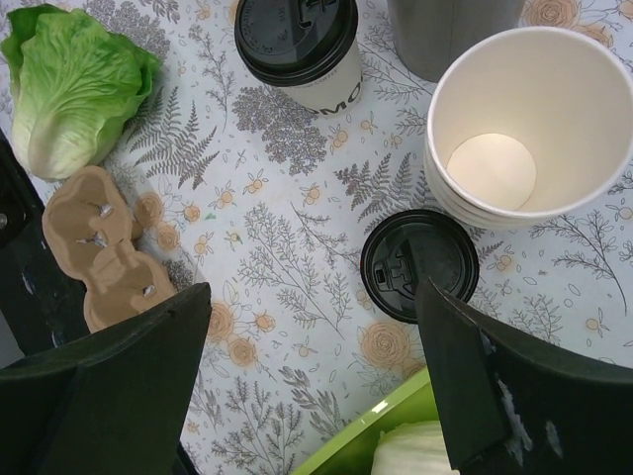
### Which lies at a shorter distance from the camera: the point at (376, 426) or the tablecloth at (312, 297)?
the point at (376, 426)

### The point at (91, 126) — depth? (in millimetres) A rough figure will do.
about 386 millimeters

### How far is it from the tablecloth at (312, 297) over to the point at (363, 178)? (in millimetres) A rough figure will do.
about 121 millimeters

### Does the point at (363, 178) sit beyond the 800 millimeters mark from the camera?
no

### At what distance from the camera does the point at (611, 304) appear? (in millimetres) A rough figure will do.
about 296 millimeters

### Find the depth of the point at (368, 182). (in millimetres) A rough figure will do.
about 358 millimeters

